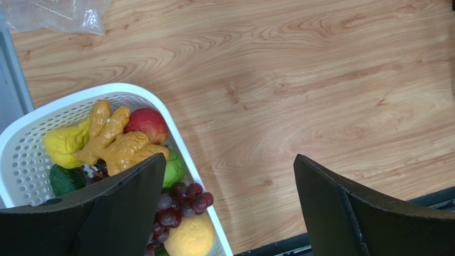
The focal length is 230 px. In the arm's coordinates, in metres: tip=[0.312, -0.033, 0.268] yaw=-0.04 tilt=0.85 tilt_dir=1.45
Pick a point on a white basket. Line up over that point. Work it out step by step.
White basket: pixel (26, 165)
Going straight down, the gripper lands at: (217, 136)
Gap right in the picture ≈ -0.276 m
Gap up in the picture ≈ -0.040 m
Picture right, in the arm's axes = (cos(yaw), sin(yaw)) = (cos(-0.04), sin(-0.04)) = (0.999, -0.040)
Picture up, in the arm's axes = (-sin(yaw), cos(yaw)) = (0.040, 0.999)
Move = gap right × picture right + gap up × picture up = -0.276 × (0.999, -0.040) + (-0.040) × (0.040, 0.999) = (-0.277, -0.029) m
Goal = tip + move = (0.312, -0.033) + (-0.277, -0.029) = (0.035, -0.062) m
Distance to move = √((-0.277)² + (-0.029)²) = 0.279 m
Lined up already (within 0.02 m)? 0.279 ≥ 0.02, so no
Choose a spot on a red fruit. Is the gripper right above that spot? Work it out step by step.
Red fruit: pixel (147, 122)
Going straight down, the gripper lands at: (217, 136)
Gap right in the picture ≈ -0.102 m
Gap up in the picture ≈ 0.024 m
Picture right, in the arm's axes = (cos(yaw), sin(yaw)) = (cos(-0.04), sin(-0.04)) = (0.999, -0.040)
Picture up, in the arm's axes = (-sin(yaw), cos(yaw)) = (0.040, 0.999)
Move = gap right × picture right + gap up × picture up = -0.102 × (0.999, -0.040) + 0.024 × (0.040, 0.999) = (-0.101, 0.028) m
Goal = tip + move = (0.312, -0.033) + (-0.101, 0.028) = (0.211, -0.005) m
Distance to move = √((-0.101)² + 0.028²) = 0.105 m
Lined up (within 0.02 m)? 0.105 ≥ 0.02, so no
